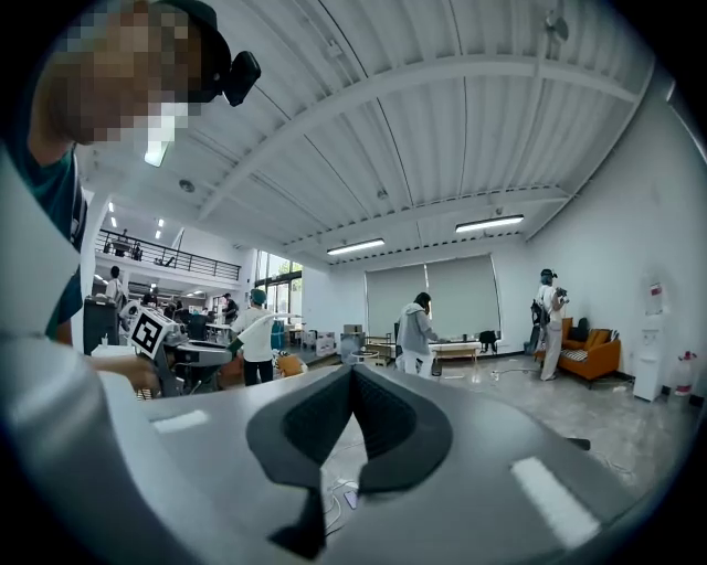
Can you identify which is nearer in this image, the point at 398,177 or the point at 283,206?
the point at 398,177

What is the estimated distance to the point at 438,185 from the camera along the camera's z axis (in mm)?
1997

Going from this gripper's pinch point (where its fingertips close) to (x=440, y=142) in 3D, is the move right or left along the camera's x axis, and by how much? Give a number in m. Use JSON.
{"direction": "right", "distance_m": 0.937}

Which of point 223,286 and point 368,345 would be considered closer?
point 368,345

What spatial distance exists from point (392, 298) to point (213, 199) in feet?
14.526

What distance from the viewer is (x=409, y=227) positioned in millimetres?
3204

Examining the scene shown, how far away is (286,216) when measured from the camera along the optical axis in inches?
103.77

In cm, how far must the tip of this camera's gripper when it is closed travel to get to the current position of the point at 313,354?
473.1

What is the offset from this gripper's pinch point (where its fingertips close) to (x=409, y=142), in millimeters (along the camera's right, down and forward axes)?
(598, -1490, 1282)

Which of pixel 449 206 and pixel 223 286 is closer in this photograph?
pixel 449 206

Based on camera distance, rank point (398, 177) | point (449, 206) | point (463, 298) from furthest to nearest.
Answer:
point (463, 298)
point (449, 206)
point (398, 177)

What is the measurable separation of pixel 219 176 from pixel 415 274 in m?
4.598

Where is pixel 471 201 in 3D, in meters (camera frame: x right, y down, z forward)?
(1.836, -1.234, 2.113)

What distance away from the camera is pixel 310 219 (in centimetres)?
276.3

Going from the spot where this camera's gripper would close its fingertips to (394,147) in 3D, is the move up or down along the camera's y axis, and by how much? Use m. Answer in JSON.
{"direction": "up", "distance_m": 1.466}

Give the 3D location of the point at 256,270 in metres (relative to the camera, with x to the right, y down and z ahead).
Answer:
(-4.237, -0.448, 6.803)

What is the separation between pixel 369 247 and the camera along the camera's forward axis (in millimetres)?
4199

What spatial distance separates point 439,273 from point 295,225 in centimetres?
369.9

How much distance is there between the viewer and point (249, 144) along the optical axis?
1.235 m

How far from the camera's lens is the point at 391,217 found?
267.9cm

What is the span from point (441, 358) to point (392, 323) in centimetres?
154.2

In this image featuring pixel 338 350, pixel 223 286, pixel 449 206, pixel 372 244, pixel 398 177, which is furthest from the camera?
pixel 223 286

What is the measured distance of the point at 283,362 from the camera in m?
2.756

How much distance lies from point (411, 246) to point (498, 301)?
266.8 cm

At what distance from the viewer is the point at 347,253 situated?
14.812 ft

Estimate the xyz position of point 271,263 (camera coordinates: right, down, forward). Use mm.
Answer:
(-3406, -749, 6573)

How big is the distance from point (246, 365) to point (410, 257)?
14.117 feet
